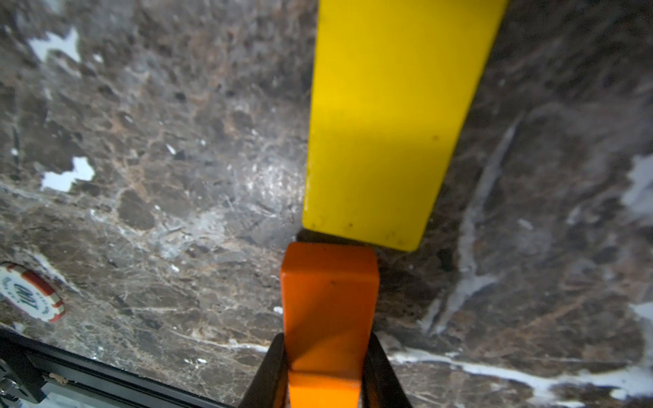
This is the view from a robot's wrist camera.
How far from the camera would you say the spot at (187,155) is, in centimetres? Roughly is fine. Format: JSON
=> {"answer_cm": 7}
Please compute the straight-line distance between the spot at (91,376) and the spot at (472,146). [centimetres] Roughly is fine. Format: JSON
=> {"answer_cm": 27}
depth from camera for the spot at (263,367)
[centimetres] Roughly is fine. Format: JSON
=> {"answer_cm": 7}
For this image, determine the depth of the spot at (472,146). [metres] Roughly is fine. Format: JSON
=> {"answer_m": 0.06}
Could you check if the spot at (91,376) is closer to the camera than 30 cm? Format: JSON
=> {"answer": true}
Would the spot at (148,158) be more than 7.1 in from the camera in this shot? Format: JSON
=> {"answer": false}
